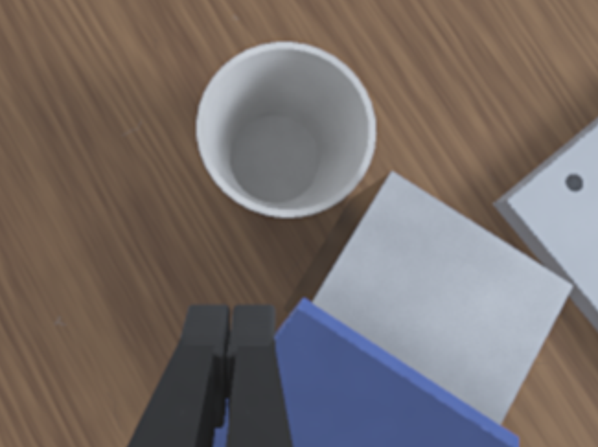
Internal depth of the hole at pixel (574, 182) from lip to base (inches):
0.4
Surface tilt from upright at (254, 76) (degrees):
9
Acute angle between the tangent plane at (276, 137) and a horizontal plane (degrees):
0
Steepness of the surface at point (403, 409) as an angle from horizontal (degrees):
47
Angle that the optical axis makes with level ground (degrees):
82
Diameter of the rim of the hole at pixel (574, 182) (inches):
0.4
